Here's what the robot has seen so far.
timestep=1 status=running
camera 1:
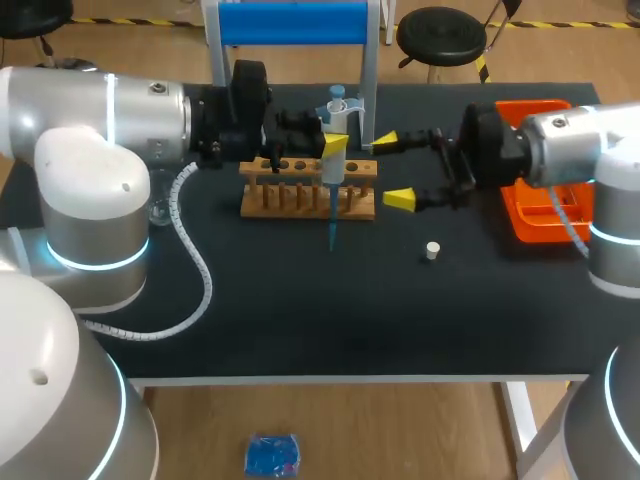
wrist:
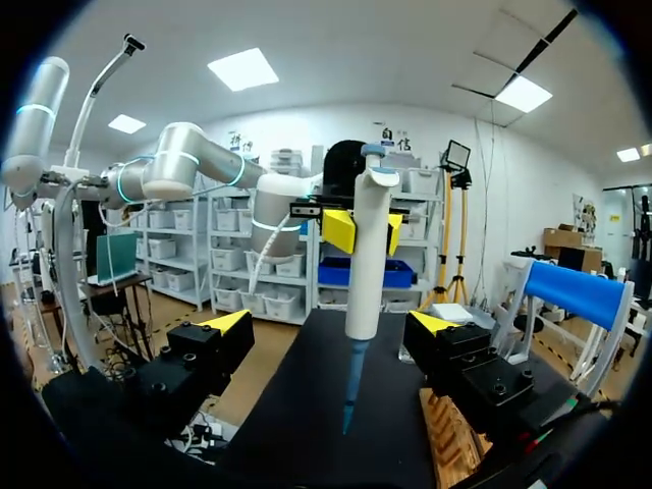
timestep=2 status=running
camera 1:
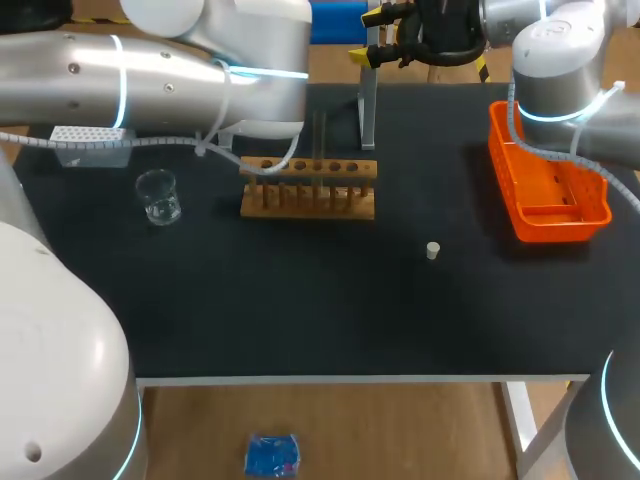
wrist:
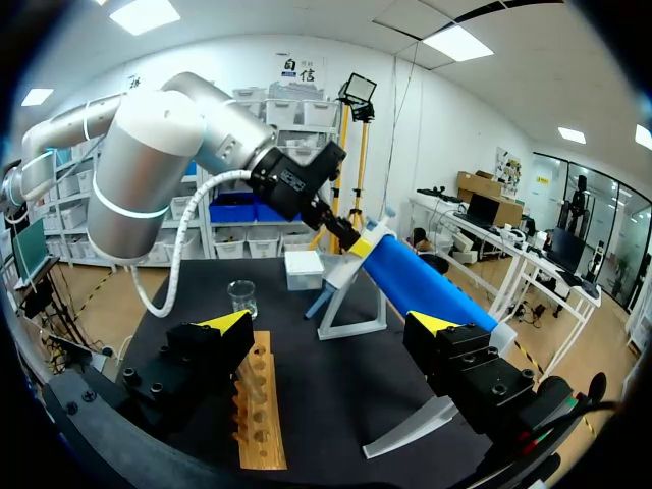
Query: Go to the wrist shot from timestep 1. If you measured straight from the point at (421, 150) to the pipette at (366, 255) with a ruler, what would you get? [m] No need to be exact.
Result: ~2.6 m.
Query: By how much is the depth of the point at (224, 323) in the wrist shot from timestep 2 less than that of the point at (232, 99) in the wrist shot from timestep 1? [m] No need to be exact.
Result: 2.0 m.
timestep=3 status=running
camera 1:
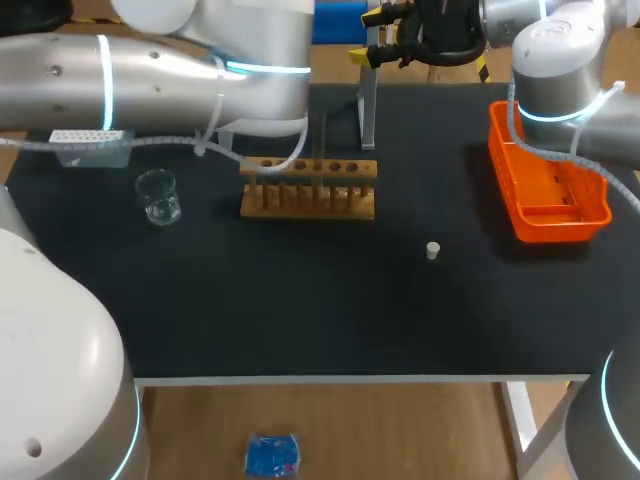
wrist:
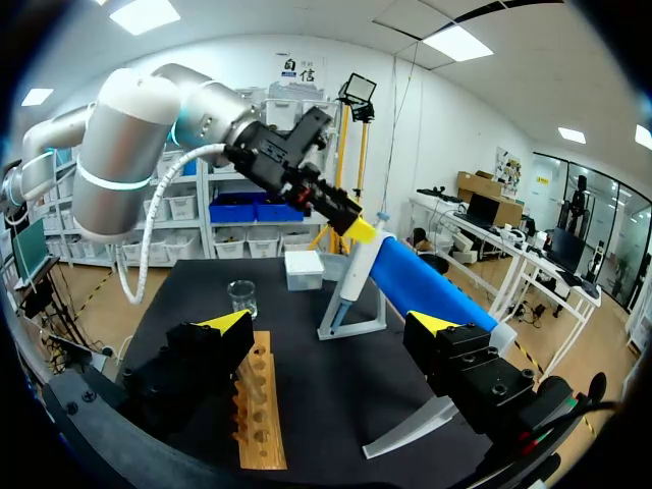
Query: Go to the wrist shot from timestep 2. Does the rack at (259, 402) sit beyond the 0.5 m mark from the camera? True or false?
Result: False.
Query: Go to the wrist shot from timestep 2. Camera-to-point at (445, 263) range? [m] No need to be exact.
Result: ~1.7 m.
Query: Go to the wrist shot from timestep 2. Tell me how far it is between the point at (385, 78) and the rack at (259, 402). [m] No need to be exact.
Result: ~2.9 m.
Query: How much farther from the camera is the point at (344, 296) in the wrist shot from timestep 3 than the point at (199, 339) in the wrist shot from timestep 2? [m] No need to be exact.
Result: 0.3 m.
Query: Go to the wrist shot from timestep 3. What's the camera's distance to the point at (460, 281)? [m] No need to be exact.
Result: ~2.1 m.
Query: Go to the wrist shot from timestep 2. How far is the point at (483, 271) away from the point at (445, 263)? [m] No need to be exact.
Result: ~1.2 m.
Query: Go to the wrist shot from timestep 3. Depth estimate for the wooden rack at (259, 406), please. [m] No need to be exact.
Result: ~0.2 m.
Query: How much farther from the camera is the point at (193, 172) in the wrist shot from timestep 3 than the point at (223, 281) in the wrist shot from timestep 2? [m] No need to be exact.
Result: 0.9 m.
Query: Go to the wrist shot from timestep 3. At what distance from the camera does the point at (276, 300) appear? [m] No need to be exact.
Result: ~0.6 m.
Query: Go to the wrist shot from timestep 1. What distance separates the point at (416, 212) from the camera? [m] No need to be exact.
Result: ~1.7 m.
